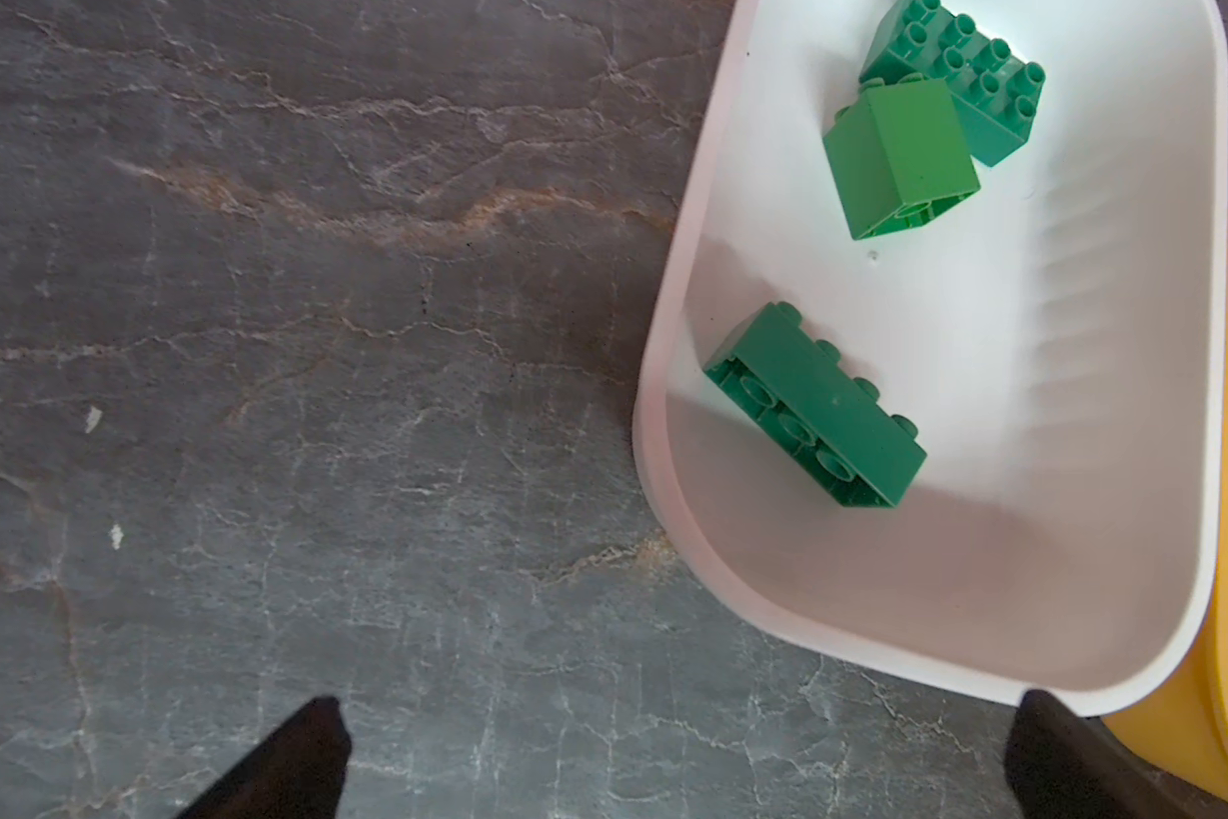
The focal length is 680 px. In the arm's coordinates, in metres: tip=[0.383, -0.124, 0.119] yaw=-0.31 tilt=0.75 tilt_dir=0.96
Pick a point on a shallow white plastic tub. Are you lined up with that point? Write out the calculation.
Shallow white plastic tub: pixel (1022, 531)
Going straight down, the gripper lands at: (568, 628)
Gap right in the picture ≈ 0.144 m
Gap up in the picture ≈ 0.025 m
Picture right, in the arm's axes = (cos(yaw), sin(yaw)) = (cos(-0.31), sin(-0.31)) = (0.952, -0.305)
Picture up, in the arm's axes = (-sin(yaw), cos(yaw)) = (0.305, 0.952)
Move = gap right · picture right + gap up · picture up = 0.144 · (0.952, -0.305) + 0.025 · (0.305, 0.952) = (0.145, -0.020) m
New position = tip + move = (0.383, -0.124) + (0.145, -0.020) = (0.528, -0.144) m
Distance to move = √(0.145² + (-0.020)²) = 0.146 m
Lined up (within 0.02 m)? 0.146 ≥ 0.02, so no
